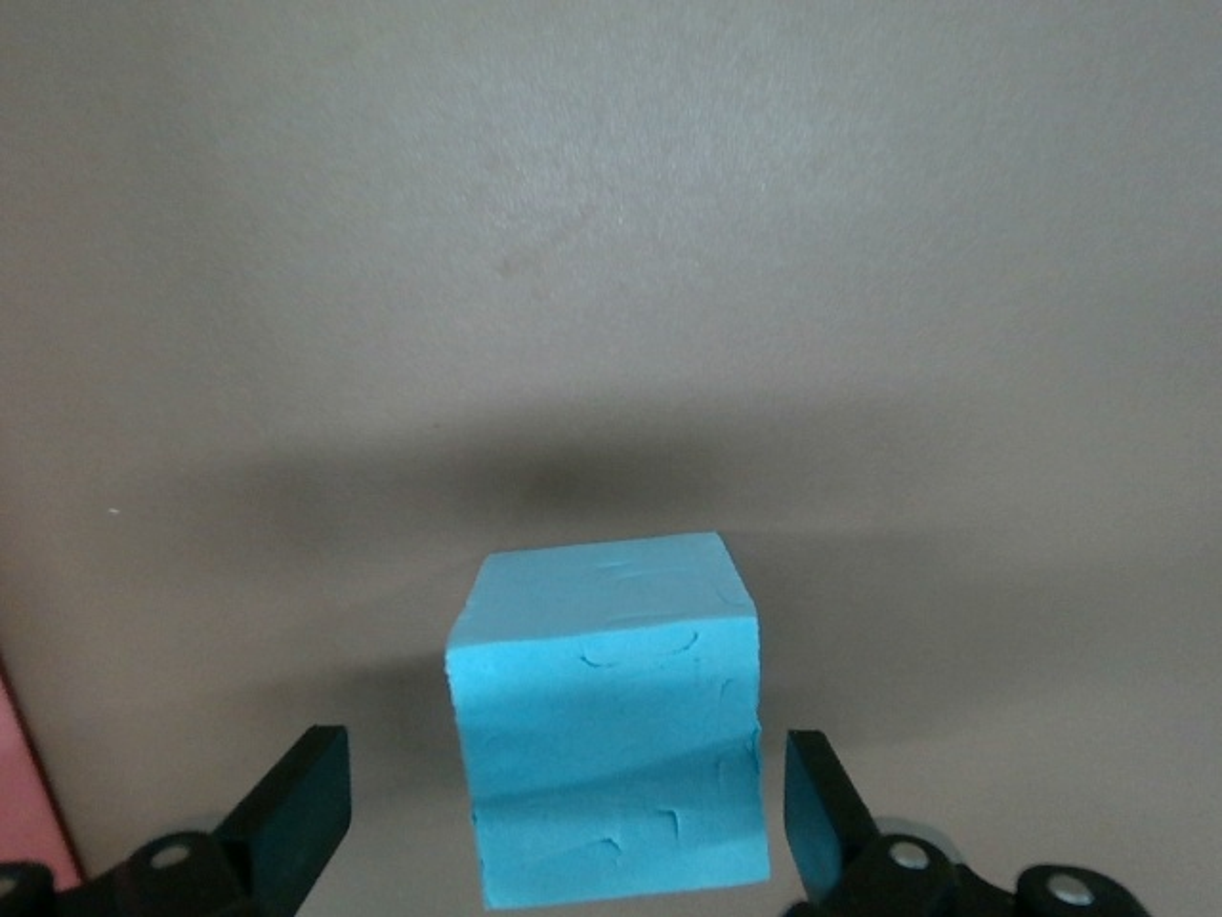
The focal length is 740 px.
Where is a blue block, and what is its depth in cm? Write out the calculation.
Pixel: (604, 660)
Endpoints: (461, 735), (756, 705)
Span in the image = √((756 − 461)² + (735 − 705)²) = 297 px
True span ≈ 5.6 cm
Depth = focal length × true span / span in the image = 740 × 5.6 / 297 = 14.0 cm
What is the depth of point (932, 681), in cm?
20.7
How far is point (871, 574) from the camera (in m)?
0.20
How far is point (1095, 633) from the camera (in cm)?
20.4
